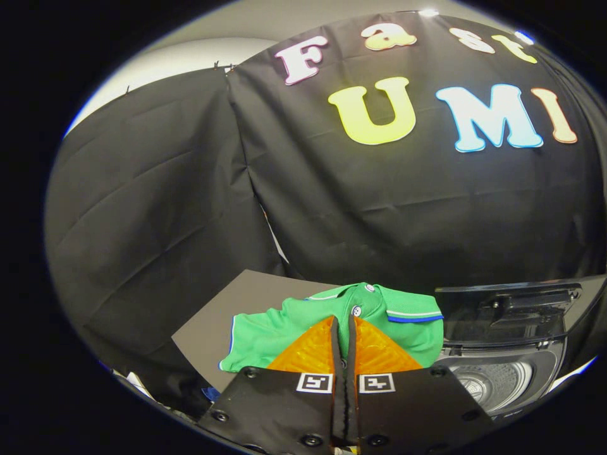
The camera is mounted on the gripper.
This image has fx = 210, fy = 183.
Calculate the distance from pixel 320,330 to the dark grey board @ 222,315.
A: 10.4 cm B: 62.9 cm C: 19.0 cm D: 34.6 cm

D

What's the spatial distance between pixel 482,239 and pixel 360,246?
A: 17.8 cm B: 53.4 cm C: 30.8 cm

B

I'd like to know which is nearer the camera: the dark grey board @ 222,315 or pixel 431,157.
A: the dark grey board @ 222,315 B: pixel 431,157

A

